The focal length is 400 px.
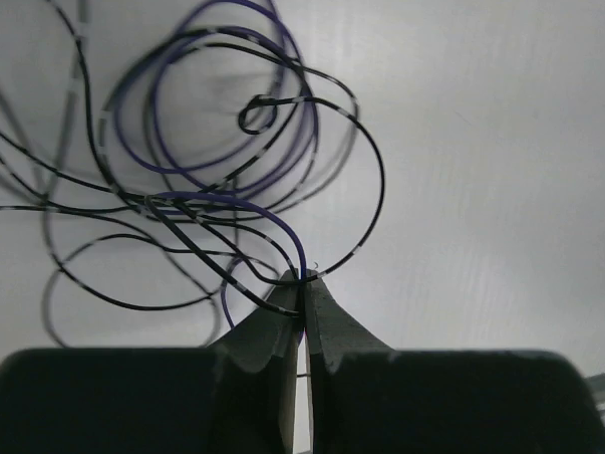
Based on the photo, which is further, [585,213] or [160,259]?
[585,213]

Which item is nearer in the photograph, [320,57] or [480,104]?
[320,57]

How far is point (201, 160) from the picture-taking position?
147mm

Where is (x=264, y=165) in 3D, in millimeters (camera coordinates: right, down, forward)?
(-16, -24, 154)

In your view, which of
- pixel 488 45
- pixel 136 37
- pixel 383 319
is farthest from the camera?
pixel 383 319

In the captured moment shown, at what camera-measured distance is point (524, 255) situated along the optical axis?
21.5 cm

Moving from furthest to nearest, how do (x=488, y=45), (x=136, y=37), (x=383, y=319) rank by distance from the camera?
(x=383, y=319), (x=488, y=45), (x=136, y=37)

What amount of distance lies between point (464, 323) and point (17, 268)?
226 millimetres

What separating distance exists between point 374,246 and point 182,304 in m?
0.093

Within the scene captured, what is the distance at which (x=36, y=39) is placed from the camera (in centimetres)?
11.8

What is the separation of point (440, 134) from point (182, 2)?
11.1cm

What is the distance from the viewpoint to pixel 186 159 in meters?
0.145

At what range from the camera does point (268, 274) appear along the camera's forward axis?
0.585 feet

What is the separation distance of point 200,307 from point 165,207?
0.053 metres

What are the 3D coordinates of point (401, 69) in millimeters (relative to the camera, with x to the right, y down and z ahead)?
(37, -60, 150)

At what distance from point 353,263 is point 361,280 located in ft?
0.040

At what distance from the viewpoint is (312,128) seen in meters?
0.152

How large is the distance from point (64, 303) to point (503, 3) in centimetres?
21.2

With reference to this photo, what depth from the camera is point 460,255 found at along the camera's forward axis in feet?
0.666

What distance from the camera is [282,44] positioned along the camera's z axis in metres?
0.136

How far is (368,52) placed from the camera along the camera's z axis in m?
0.144

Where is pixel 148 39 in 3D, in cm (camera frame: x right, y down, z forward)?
(-5.0, -6.1, 12.5)

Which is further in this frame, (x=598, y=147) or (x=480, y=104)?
(x=598, y=147)
